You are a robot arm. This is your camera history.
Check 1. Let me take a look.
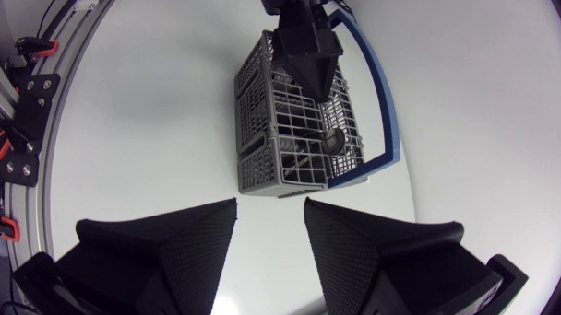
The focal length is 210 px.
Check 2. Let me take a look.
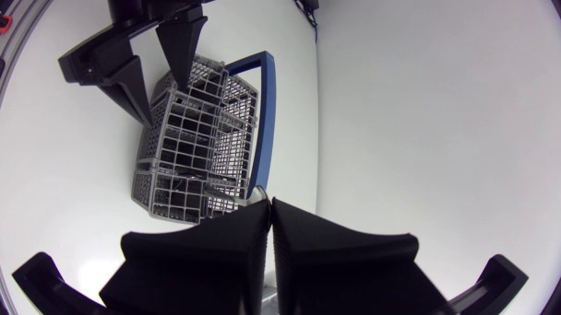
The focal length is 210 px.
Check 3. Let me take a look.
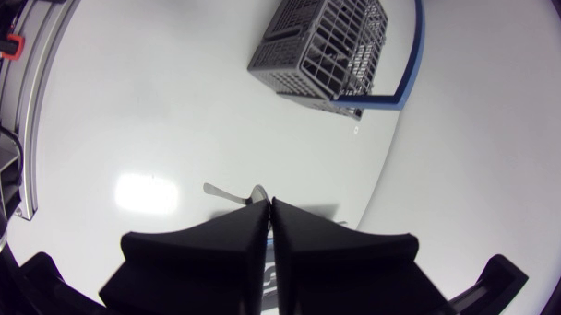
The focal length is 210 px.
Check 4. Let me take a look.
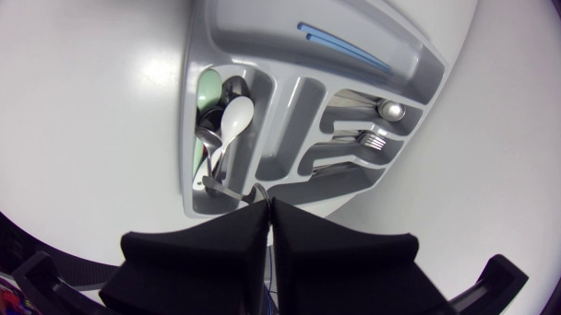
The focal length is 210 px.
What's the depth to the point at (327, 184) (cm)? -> 35.7
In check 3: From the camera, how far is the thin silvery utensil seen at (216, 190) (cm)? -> 32.3
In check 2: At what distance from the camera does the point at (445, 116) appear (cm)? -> 50.0
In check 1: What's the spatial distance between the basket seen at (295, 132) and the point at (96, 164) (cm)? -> 26.8
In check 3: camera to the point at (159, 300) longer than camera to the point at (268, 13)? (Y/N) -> N
